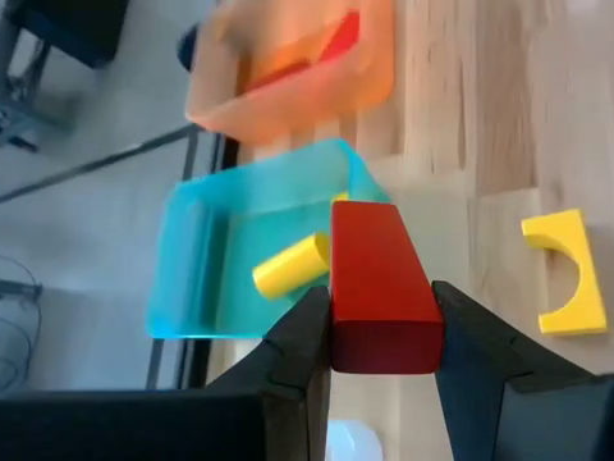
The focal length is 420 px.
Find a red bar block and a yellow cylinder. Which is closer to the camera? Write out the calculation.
Red bar block: pixel (385, 315), depth ≈ 9.0 cm
Yellow cylinder: pixel (297, 264), depth ≈ 30.5 cm
Compare the depths: 9.0 < 30.5
Closer: red bar block
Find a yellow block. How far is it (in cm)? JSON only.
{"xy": [553, 231], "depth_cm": 21.3}
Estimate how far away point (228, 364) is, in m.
0.347
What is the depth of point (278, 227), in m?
0.359
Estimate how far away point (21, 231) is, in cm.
286.4
